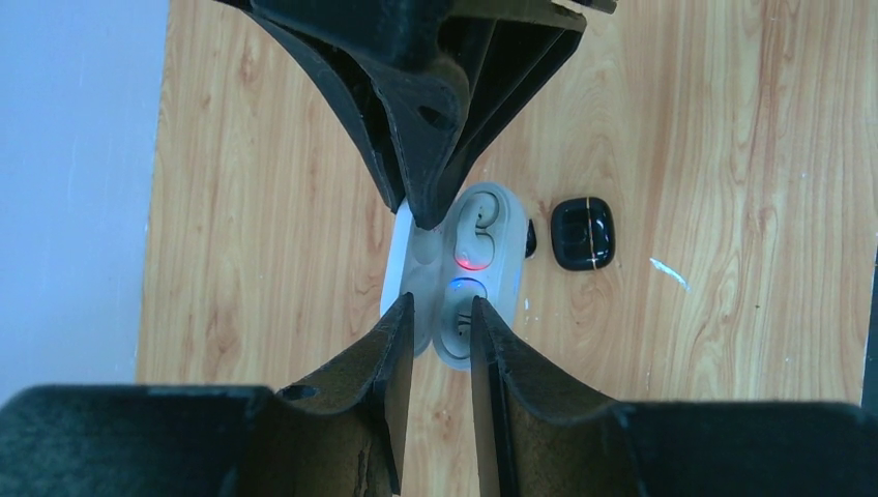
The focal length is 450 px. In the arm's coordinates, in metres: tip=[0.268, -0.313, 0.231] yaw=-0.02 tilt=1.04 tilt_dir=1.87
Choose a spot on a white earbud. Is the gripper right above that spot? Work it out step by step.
White earbud: at (473, 247)
Where the gripper would land: (453, 304)
Offset right in the picture ≈ 0.008 m
Offset up in the picture ≈ 0.019 m
Picture right, in the arm's axes = (cos(yaw), sin(yaw)) = (cos(-0.02), sin(-0.02)) = (1.000, -0.020)
Picture up, in the arm's axes = (-sin(yaw), cos(yaw)) = (0.020, 1.000)
Move = offset right * picture right + offset up * picture up = 0.008 * (1.000, -0.020) + 0.019 * (0.020, 1.000) = (0.008, 0.019) m
Target = tip + move = (0.268, -0.313) + (0.008, 0.019) = (0.276, -0.294) m
Length of the move = sqrt(0.008^2 + 0.019^2) = 0.021 m
Lined up (within 0.02 m)? 0.021 >= 0.02, so no
